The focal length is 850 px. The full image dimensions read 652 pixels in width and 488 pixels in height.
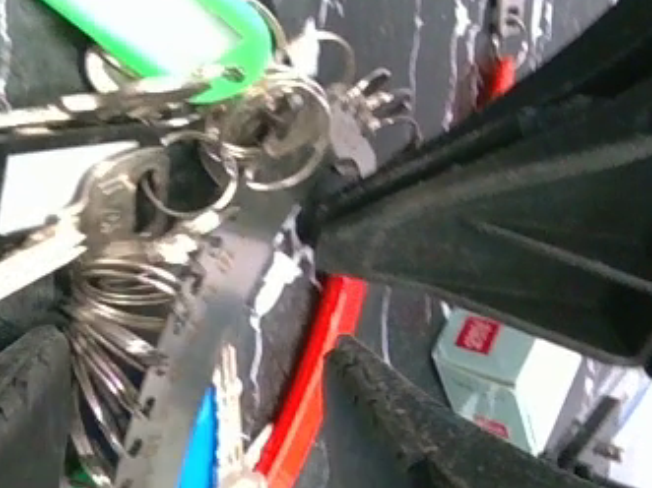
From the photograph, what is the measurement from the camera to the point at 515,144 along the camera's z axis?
18.8cm

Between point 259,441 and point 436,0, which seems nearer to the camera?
point 259,441

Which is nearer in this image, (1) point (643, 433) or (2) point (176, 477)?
(2) point (176, 477)

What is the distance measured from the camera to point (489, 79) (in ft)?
0.975

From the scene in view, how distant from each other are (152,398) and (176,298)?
1.8cm

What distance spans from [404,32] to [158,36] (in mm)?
113

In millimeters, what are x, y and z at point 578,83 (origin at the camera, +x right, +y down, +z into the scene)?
(54, -35, 195)

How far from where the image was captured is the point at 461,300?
202mm

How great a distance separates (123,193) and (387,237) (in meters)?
0.068

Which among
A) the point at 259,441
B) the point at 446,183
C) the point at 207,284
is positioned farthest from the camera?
the point at 259,441

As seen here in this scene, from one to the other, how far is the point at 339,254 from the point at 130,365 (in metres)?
0.065

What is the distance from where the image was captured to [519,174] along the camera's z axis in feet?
0.600

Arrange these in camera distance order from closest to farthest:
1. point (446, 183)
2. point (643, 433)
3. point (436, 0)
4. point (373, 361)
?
1. point (373, 361)
2. point (446, 183)
3. point (436, 0)
4. point (643, 433)

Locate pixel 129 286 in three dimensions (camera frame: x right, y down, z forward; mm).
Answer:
(-35, 8, 149)

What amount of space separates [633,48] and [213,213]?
3.89 inches

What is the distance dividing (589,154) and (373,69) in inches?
2.79

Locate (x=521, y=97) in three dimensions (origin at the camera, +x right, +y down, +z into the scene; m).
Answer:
(0.043, -0.033, 0.201)

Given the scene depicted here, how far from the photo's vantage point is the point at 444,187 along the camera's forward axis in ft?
0.622

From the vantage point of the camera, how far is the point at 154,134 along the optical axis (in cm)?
15.1

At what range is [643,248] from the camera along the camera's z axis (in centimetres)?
19.5

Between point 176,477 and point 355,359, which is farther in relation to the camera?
point 176,477

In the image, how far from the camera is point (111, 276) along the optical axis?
0.149m

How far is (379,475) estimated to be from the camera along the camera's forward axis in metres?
0.097
